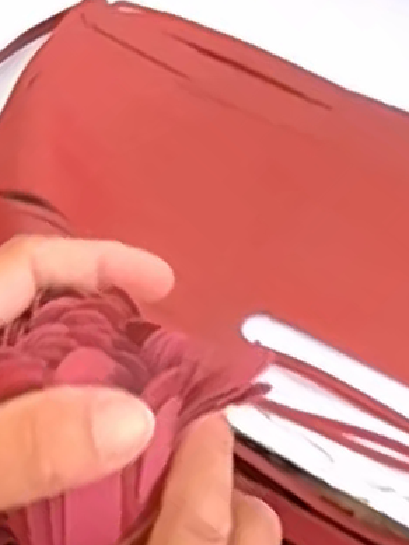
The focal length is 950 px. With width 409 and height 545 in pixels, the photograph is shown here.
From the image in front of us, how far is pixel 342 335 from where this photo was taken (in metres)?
0.418

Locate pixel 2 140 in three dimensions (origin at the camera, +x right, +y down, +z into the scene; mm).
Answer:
(-97, -63, 447)

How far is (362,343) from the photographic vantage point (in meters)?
0.416

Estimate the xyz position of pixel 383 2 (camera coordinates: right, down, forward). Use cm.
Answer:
(9.9, -15.0, 52.6)

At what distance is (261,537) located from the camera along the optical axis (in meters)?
0.317

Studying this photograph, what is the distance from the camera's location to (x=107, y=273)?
304 millimetres

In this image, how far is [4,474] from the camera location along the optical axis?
0.834 feet

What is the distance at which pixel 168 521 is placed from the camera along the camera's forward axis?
11.46 inches

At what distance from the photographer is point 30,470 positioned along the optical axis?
253 millimetres

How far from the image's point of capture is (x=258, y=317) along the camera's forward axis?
41.6 cm

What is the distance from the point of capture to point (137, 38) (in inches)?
19.38
